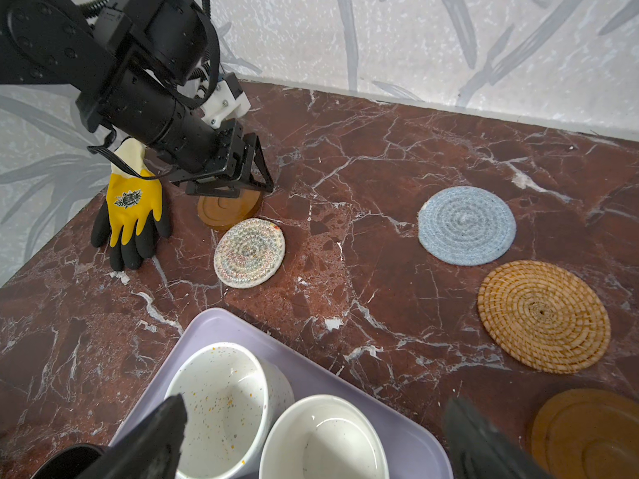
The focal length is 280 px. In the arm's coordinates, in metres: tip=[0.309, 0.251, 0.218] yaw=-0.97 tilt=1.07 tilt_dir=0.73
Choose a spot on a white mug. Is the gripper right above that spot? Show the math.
White mug: pixel (323, 446)
Going straight down, the gripper lands at: (361, 434)
Error right in the picture ≈ -0.036 m
Error up in the picture ≈ -0.008 m
Picture right, in the arm's axes = (cos(yaw), sin(yaw)) = (cos(-0.97), sin(-0.97)) = (0.565, -0.825)
Picture up, in the arm's axes = (-sin(yaw), cos(yaw)) = (0.825, 0.565)
Move = error right × picture right + error up × picture up = -0.036 × (0.565, -0.825) + (-0.008) × (0.825, 0.565) = (-0.027, 0.025) m
Target = tip + move = (0.309, 0.251) + (-0.027, 0.025) = (0.282, 0.276) m
Length of the move = √((-0.027)² + 0.025²) = 0.037 m
Lined up (within 0.02 m)? 0.037 ≥ 0.02, so no
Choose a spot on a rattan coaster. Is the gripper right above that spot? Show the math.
Rattan coaster: pixel (543, 315)
Going straight down, the gripper lands at: (361, 434)
Error right in the picture ≈ 0.187 m
Error up in the picture ≈ 0.089 m
Picture right, in the arm's axes = (cos(yaw), sin(yaw)) = (cos(-0.97), sin(-0.97)) = (0.565, -0.825)
Picture up, in the arm's axes = (-sin(yaw), cos(yaw)) = (0.825, 0.565)
Move = error right × picture right + error up × picture up = 0.187 × (0.565, -0.825) + 0.089 × (0.825, 0.565) = (0.179, -0.104) m
Target = tip + move = (0.309, 0.251) + (0.179, -0.104) = (0.488, 0.147) m
Length of the move = √(0.179² + (-0.104)²) = 0.207 m
Lined up (within 0.02 m)? 0.207 ≥ 0.02, so no
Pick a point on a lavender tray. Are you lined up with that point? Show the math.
Lavender tray: pixel (225, 331)
Going straight down, the gripper lands at: (361, 434)
Error right in the picture ≈ -0.155 m
Error up in the picture ≈ 0.105 m
Picture right, in the arm's axes = (cos(yaw), sin(yaw)) = (cos(-0.97), sin(-0.97)) = (0.565, -0.825)
Picture up, in the arm's axes = (-sin(yaw), cos(yaw)) = (0.825, 0.565)
Move = error right × picture right + error up × picture up = -0.155 × (0.565, -0.825) + 0.105 × (0.825, 0.565) = (-0.001, 0.187) m
Target = tip + move = (0.309, 0.251) + (-0.001, 0.187) = (0.308, 0.438) m
Length of the move = √((-0.001)² + 0.187²) = 0.187 m
Lined up (within 0.02 m)? 0.187 ≥ 0.02, so no
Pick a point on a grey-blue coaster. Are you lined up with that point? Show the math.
Grey-blue coaster: pixel (467, 225)
Going straight down, the gripper lands at: (361, 434)
Error right in the picture ≈ 0.149 m
Error up in the picture ≈ 0.196 m
Picture right, in the arm's axes = (cos(yaw), sin(yaw)) = (cos(-0.97), sin(-0.97)) = (0.565, -0.825)
Picture up, in the arm's axes = (-sin(yaw), cos(yaw)) = (0.825, 0.565)
Move = error right × picture right + error up × picture up = 0.149 × (0.565, -0.825) + 0.196 × (0.825, 0.565) = (0.246, -0.012) m
Target = tip + move = (0.309, 0.251) + (0.246, -0.012) = (0.555, 0.239) m
Length of the move = √(0.246² + (-0.012)²) = 0.246 m
Lined up (within 0.02 m)? 0.246 ≥ 0.02, so no
